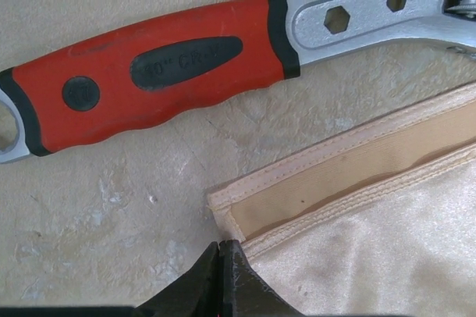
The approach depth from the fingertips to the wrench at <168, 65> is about 3 cm.
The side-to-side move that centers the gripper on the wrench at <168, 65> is 2 cm to the left.
